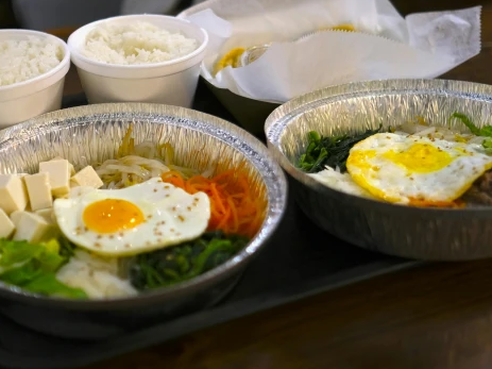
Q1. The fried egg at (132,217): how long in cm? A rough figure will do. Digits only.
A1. 10

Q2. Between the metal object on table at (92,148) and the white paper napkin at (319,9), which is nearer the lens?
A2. metal object on table

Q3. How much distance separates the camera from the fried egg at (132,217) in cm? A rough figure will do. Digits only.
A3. 61

